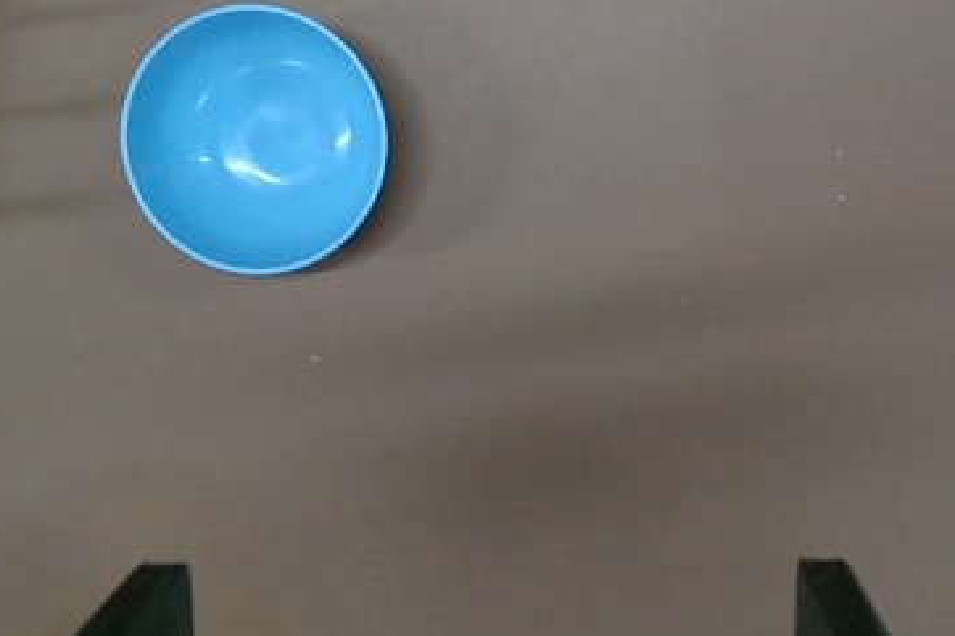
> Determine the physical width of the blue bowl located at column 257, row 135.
13.5 cm
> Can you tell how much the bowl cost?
No, I can't tell from the photo.
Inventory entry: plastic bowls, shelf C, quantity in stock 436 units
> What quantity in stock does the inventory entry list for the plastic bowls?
The entry lists 436 units in stock.
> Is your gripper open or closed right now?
My gripper is open, with its two fingers wide apart.
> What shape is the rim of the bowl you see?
The rim of the bowl is round.
